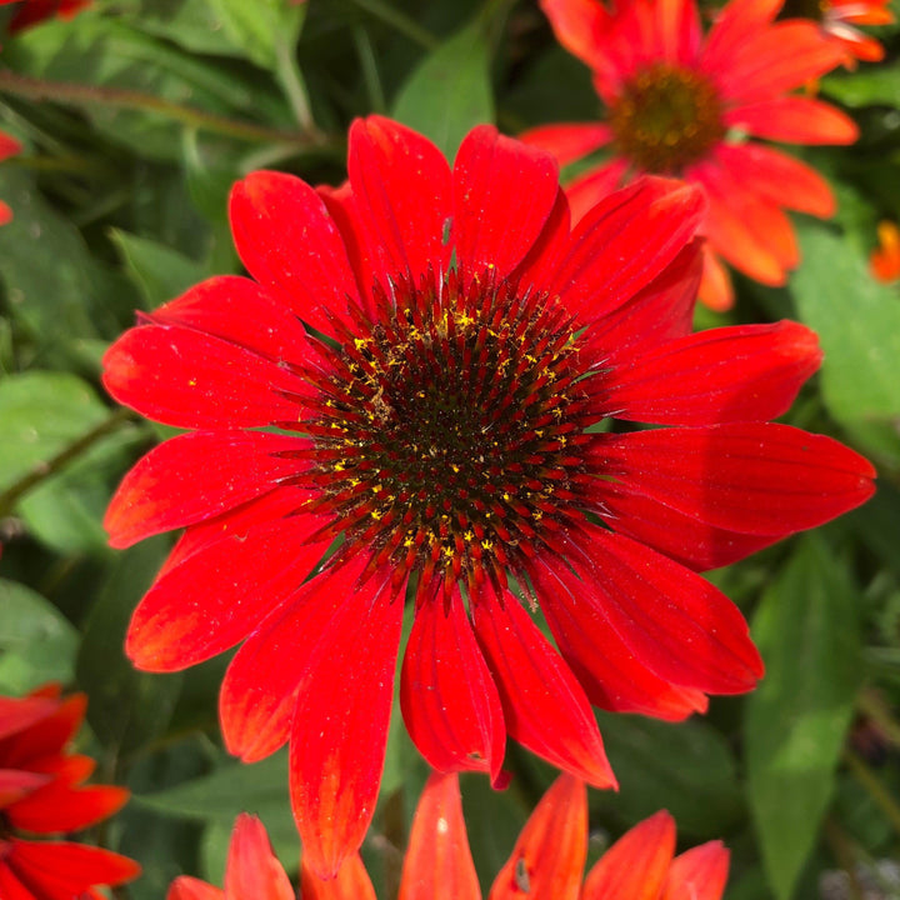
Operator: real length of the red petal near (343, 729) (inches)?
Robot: Approx. 1.2 inches.
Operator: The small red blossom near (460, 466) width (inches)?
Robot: Approx. 3.1 inches.
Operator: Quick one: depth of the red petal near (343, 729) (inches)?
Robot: Approx. 5.6 inches.
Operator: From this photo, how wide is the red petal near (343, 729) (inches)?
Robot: Approx. 0.4 inches.
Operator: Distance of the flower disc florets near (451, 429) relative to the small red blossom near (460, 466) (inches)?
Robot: Approx. 0.2 inches.
